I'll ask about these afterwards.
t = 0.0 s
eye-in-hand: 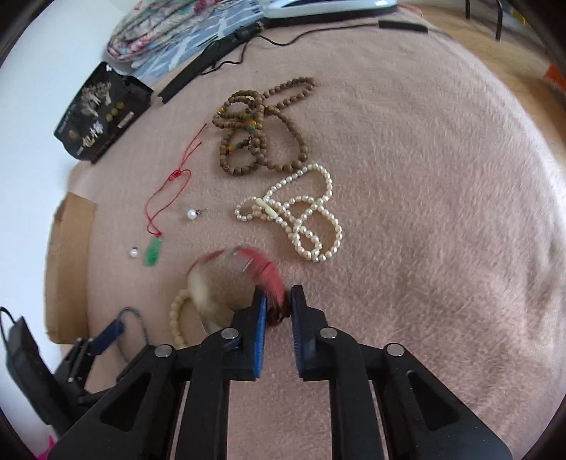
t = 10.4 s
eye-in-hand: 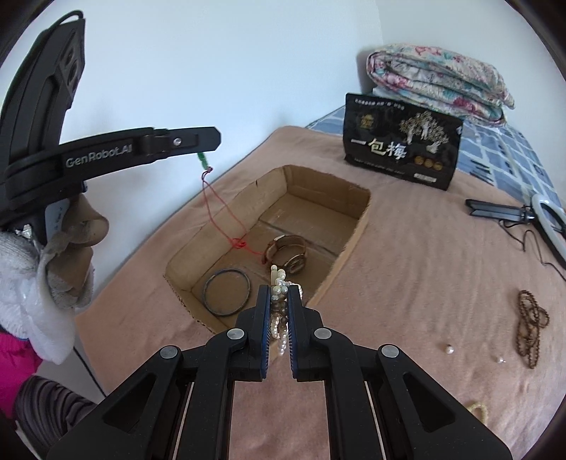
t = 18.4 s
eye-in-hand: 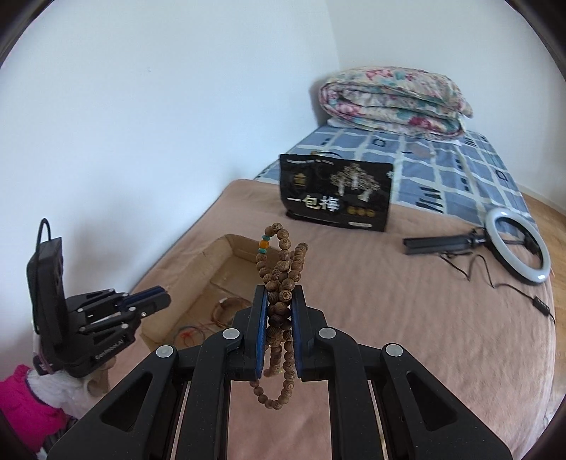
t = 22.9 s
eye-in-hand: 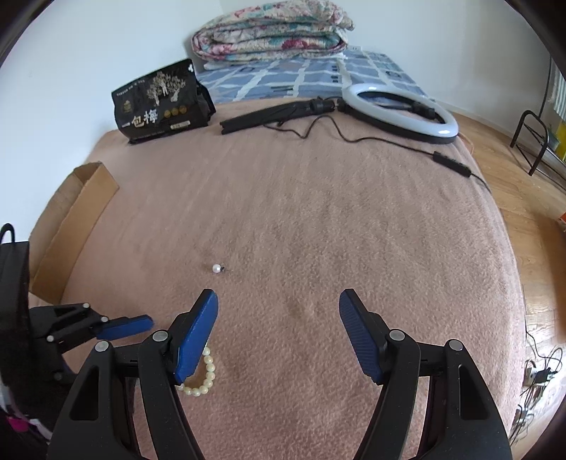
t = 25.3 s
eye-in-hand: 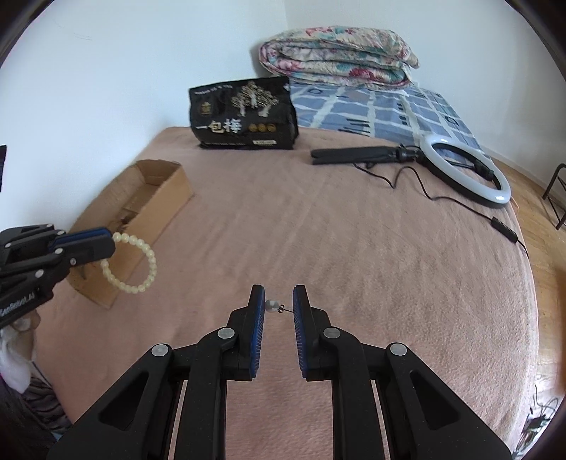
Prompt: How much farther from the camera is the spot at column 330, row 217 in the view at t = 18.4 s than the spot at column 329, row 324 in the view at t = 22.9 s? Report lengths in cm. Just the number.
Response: 29.3

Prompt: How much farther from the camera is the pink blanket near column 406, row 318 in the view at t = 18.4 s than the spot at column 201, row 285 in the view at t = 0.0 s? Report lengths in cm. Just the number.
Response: 16.6

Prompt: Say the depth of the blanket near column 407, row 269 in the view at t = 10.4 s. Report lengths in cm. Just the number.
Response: 25.4

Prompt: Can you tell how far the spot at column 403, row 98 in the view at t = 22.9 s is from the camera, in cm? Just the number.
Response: 38.1

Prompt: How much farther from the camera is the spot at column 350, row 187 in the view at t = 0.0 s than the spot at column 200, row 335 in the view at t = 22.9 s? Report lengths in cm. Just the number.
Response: 4.4

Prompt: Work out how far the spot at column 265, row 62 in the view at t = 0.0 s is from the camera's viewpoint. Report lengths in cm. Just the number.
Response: 20.7

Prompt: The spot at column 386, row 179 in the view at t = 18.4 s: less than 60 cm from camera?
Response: yes

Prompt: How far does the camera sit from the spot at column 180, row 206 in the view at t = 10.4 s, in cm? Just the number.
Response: 44.9

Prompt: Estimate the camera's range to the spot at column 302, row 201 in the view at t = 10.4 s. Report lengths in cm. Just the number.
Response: 36.9

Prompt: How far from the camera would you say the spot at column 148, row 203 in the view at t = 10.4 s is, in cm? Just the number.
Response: 38.9

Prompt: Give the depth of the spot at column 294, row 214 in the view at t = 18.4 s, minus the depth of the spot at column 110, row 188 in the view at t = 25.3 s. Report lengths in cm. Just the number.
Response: 16.4

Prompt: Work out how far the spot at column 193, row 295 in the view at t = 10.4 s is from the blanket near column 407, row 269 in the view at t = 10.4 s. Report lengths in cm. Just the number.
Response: 29.8

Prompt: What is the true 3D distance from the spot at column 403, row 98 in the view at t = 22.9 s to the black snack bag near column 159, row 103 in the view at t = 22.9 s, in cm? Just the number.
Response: 54.8

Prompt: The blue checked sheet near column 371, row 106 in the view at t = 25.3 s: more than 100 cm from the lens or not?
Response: no

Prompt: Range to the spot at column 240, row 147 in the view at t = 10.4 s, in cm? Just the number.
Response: 51.4

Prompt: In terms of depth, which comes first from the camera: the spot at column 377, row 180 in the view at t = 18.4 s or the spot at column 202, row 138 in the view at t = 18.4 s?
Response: spot at column 377, row 180 in the view at t = 18.4 s

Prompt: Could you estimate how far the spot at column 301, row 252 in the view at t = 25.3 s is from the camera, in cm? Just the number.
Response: 25.9

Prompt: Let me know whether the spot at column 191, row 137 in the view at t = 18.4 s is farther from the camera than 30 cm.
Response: yes

